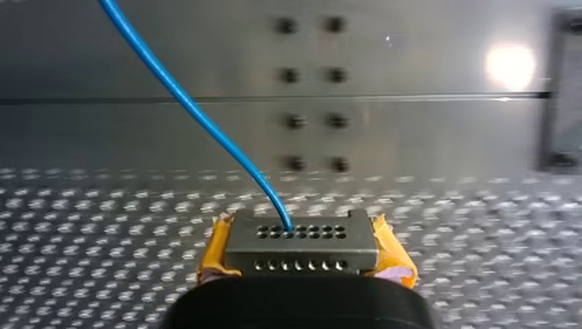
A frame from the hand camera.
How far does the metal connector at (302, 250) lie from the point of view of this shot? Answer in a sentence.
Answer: The metal connector at (302, 250) lies at roughly 10.9 cm from the camera.
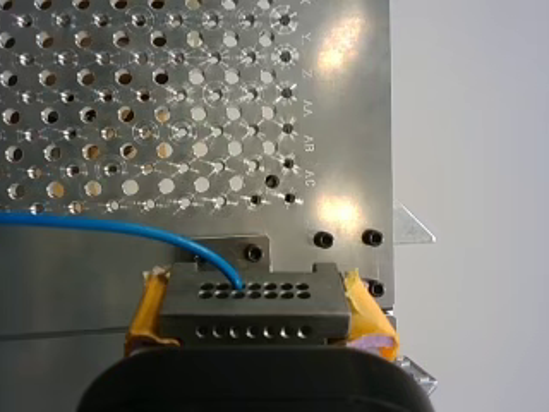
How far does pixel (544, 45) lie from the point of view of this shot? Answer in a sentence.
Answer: Pixel (544, 45) lies at roughly 34.6 cm from the camera.
